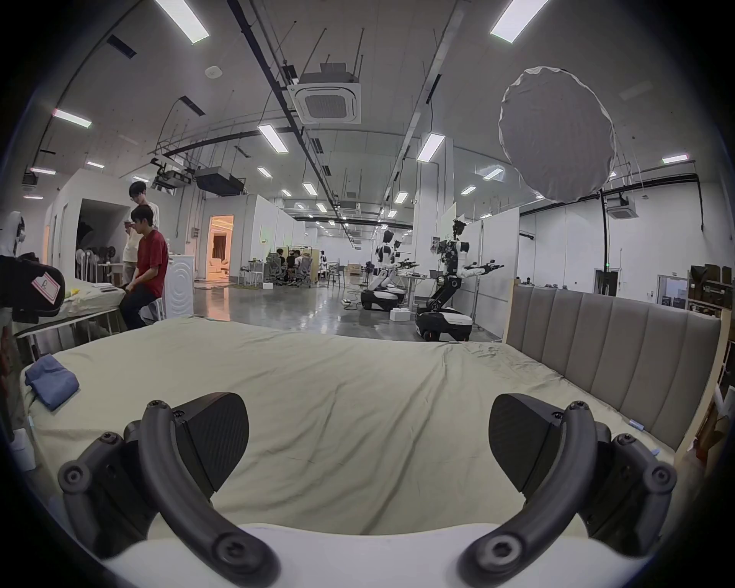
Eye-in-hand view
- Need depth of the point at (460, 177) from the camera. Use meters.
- approx. 6.994 meters
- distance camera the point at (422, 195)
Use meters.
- approx. 6.069 meters
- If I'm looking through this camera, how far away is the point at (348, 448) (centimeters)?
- approx. 35.5 centimeters
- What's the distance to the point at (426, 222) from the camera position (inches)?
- approx. 241.9 inches
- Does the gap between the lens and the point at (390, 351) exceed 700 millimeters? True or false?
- true
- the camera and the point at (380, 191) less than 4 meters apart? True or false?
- false
